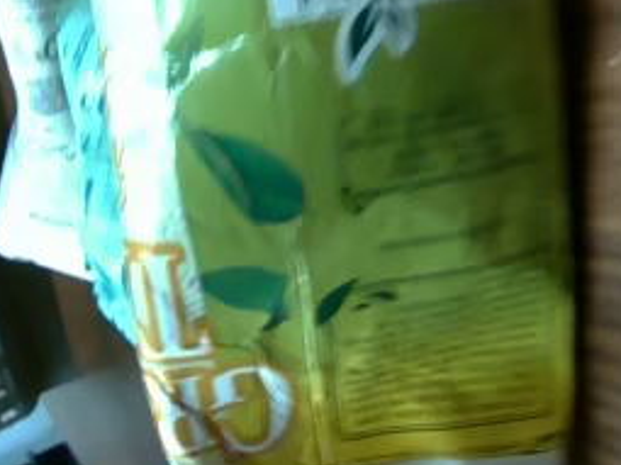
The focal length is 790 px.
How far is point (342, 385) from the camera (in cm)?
10.9
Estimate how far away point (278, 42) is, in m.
0.088
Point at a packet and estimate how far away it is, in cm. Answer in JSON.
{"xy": [320, 6], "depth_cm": 8.6}
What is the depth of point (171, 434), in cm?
11.3
